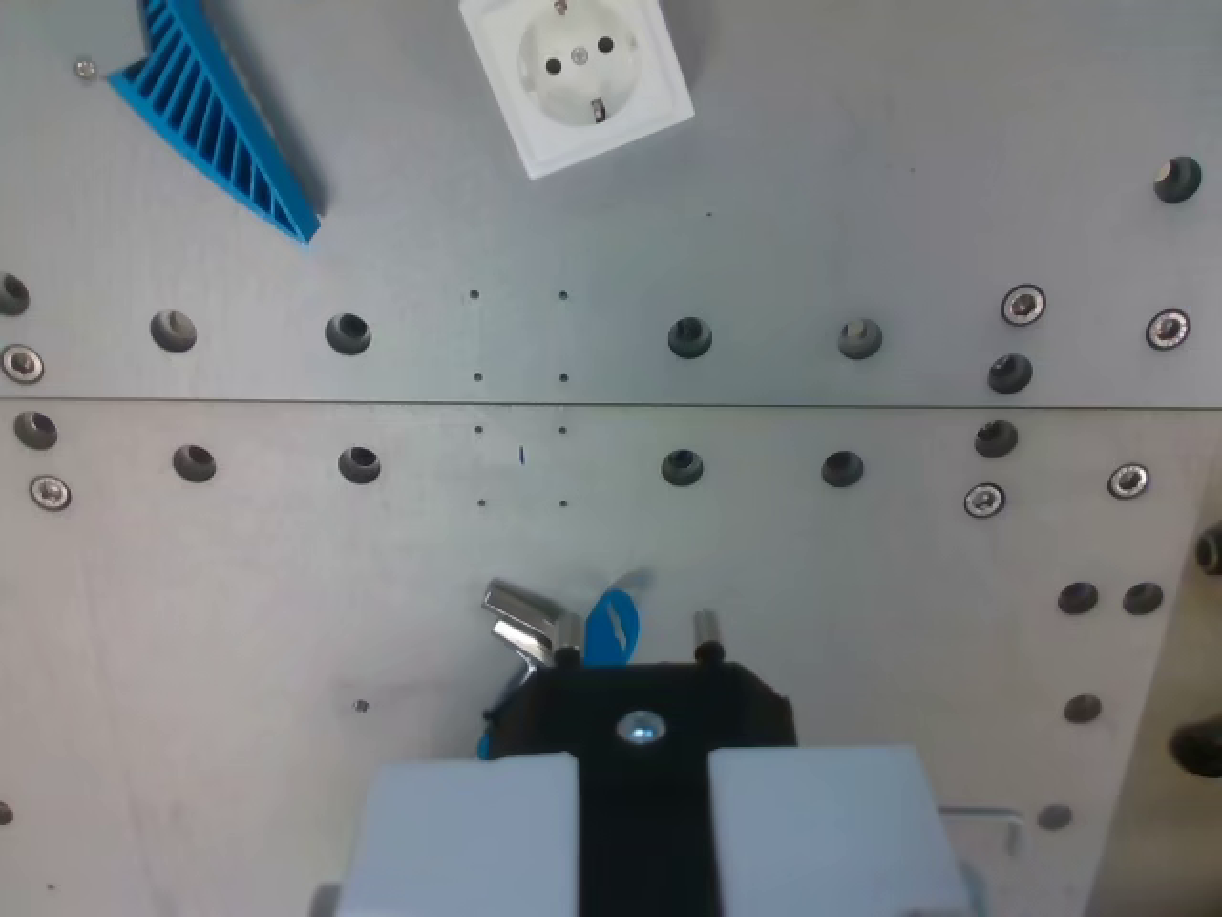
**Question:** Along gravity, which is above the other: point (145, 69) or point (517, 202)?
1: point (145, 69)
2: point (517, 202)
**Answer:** 1: point (145, 69)

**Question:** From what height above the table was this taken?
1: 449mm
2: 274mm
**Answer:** 1: 449mm

